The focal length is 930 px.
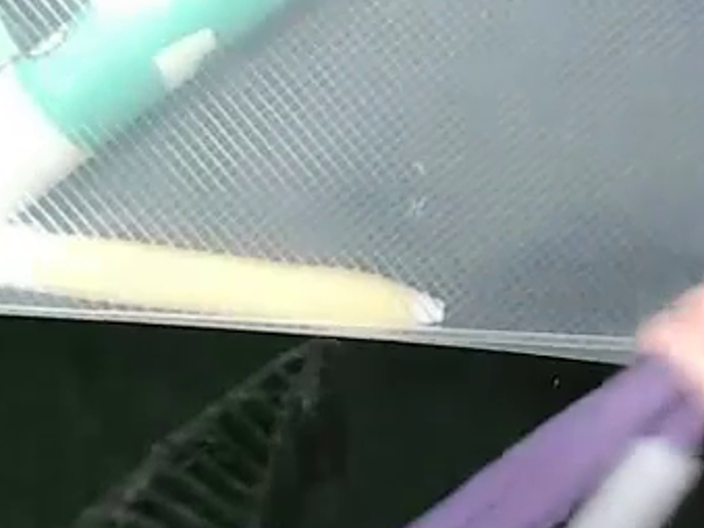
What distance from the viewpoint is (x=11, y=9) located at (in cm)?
16.4

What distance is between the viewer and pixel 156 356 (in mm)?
192

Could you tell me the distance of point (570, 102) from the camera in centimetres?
16.7

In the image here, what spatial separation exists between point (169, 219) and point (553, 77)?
2.86 inches

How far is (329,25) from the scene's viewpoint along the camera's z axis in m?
0.166

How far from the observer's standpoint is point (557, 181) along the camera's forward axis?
0.167 metres

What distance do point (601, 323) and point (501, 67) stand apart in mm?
49

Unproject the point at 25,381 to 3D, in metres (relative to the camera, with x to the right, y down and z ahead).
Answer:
(-0.064, 0.023, 0.194)

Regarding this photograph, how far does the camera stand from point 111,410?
7.61 inches

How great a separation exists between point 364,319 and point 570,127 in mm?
51

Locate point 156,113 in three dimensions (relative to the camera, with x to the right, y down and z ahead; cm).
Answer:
(-3.3, -2.6, 16.5)

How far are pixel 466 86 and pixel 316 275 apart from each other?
44 millimetres

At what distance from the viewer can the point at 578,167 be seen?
0.548ft

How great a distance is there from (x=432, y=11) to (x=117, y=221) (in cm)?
6.6

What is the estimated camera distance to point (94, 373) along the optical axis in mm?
193

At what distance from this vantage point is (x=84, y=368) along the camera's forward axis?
7.60 inches

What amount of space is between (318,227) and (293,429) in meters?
0.062

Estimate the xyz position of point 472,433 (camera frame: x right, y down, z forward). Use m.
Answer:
(0.026, 0.037, 0.202)
